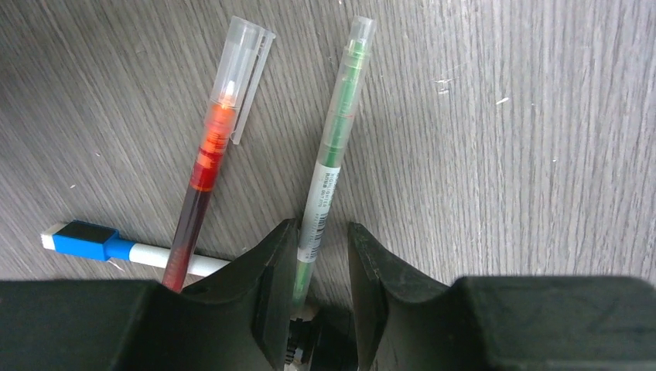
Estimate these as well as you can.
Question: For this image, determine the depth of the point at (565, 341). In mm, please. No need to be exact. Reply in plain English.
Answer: By my estimate, the point at (565, 341) is 30 mm from the camera.

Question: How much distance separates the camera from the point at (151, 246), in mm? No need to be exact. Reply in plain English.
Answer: The point at (151, 246) has a depth from the camera of 164 mm.

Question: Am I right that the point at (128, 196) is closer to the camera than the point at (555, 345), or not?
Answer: no

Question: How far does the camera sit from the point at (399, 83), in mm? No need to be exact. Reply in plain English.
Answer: From the viewpoint of this photo, the point at (399, 83) is 122 mm away.

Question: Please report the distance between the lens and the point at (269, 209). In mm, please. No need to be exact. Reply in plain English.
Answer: The estimated depth of the point at (269, 209) from the camera is 152 mm.

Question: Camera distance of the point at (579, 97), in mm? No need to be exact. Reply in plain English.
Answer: The point at (579, 97) appears at a camera distance of 117 mm.

